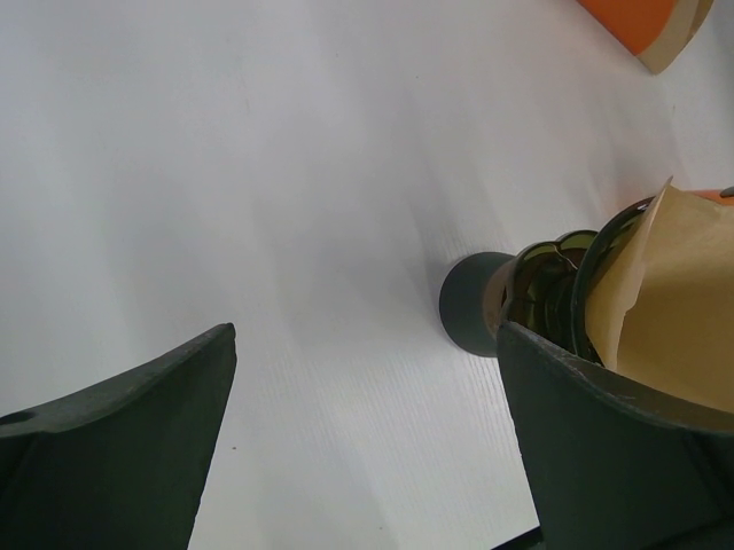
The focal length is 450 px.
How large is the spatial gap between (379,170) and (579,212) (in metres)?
0.19

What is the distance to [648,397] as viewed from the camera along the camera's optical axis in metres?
0.08

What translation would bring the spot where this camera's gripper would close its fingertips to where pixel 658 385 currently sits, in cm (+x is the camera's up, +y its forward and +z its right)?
(-3.1, 5.3, 13.3)

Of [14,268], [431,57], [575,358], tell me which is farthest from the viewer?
[431,57]

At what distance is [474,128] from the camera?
39.6cm

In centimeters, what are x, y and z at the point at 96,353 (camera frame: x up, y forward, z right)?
(-5.7, 33.8, -20.8)

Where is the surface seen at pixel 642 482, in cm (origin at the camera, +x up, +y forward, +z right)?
(-3.2, 7.0, 4.3)

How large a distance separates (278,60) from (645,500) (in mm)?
390

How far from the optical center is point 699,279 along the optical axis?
19.6cm

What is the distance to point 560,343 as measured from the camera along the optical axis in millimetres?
213

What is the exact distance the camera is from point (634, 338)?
0.22 m

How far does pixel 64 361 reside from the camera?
334mm

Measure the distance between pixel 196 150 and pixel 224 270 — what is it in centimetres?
9.9

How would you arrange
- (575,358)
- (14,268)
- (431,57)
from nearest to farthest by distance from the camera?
(575,358), (14,268), (431,57)

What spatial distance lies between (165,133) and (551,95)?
1.108ft

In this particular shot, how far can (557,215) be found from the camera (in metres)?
0.41

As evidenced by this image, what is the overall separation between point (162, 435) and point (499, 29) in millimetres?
435

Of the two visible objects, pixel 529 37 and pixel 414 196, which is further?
pixel 529 37

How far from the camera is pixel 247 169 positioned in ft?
1.19

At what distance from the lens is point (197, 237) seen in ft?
1.16

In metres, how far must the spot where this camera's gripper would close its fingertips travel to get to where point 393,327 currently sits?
0.23

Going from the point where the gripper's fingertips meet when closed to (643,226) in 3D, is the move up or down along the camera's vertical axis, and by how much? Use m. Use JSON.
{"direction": "up", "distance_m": 0.037}

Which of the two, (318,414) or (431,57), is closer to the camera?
(318,414)

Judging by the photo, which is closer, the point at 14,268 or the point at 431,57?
the point at 14,268

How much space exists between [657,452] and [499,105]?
38.7 cm

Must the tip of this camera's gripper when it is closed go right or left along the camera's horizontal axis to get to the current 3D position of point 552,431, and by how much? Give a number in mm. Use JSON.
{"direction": "right", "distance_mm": 44}

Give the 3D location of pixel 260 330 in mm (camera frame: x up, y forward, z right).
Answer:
(-42, 358, -88)
